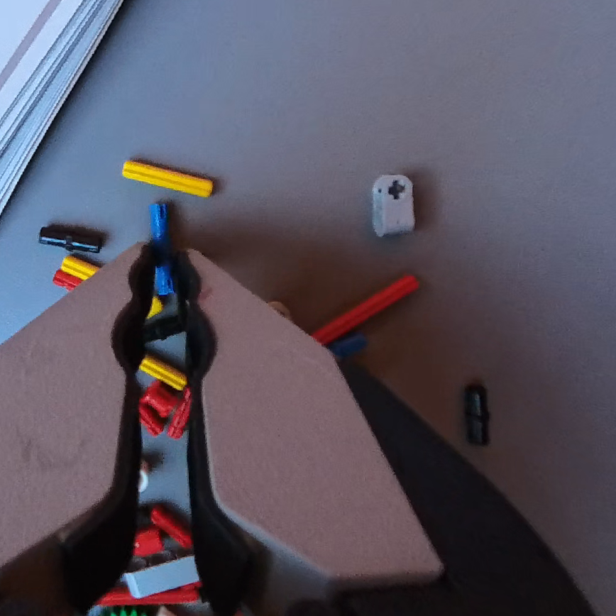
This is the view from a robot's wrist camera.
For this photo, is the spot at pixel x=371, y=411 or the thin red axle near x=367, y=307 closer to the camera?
The spot at pixel x=371, y=411.
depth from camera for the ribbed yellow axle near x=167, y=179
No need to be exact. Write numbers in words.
Fourteen centimetres.
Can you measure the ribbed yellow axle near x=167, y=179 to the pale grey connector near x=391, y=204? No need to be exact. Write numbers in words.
Six centimetres.
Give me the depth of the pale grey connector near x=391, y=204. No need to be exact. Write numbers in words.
Fifteen centimetres.
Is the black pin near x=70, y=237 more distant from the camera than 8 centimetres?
Yes.
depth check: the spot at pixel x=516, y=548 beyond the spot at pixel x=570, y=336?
No.
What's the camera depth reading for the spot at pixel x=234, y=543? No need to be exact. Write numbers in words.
Seven centimetres.
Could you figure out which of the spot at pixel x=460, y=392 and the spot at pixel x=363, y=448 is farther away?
The spot at pixel x=460, y=392.
